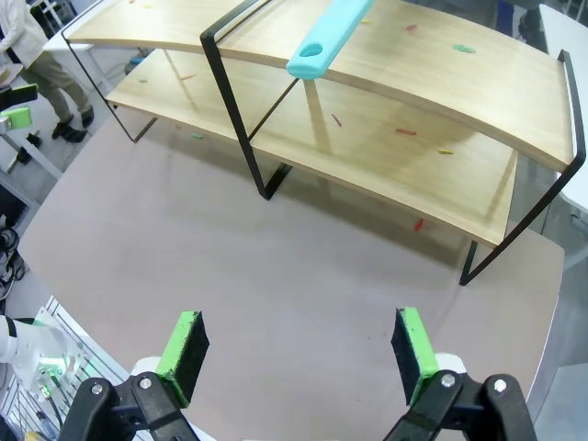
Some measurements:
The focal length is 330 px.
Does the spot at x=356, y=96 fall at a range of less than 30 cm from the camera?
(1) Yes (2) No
(2)
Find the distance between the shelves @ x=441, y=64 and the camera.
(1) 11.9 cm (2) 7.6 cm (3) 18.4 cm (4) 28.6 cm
(4)
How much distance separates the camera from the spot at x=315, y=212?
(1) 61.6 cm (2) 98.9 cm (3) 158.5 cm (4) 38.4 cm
(1)
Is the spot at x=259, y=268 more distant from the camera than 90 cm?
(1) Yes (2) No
(2)
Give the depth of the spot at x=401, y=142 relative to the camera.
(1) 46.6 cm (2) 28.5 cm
(1)
